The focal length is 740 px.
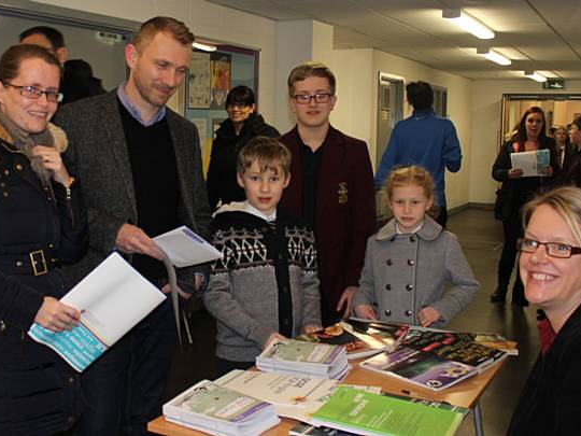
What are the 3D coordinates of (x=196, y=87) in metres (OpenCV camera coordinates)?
(-0.72, -0.99, 5.67)

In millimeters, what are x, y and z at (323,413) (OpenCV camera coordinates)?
(79, 472, 1797)

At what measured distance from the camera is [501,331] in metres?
5.84

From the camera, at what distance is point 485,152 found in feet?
52.6

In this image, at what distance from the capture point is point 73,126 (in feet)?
8.11

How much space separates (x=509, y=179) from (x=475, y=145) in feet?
32.8

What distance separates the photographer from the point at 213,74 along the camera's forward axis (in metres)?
5.87

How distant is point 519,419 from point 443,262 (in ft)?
4.16

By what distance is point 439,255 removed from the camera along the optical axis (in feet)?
9.59

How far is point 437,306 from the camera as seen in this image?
9.24 ft

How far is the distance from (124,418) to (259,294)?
666mm

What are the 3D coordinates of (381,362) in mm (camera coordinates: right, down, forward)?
(279, 443, 2290)

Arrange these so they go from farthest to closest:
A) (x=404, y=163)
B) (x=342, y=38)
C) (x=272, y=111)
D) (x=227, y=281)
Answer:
(x=342, y=38) → (x=272, y=111) → (x=404, y=163) → (x=227, y=281)

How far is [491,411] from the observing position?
4057 millimetres

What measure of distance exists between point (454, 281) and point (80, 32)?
116 inches

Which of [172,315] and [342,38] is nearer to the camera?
[172,315]

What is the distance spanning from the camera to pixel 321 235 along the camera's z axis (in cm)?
299

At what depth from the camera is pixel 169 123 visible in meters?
2.66

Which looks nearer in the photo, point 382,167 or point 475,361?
point 475,361

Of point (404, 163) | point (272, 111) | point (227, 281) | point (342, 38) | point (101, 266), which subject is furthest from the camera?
point (342, 38)

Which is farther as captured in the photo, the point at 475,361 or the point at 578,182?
the point at 578,182

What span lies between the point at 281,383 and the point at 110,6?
3.36 metres

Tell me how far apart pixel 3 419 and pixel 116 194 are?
79cm
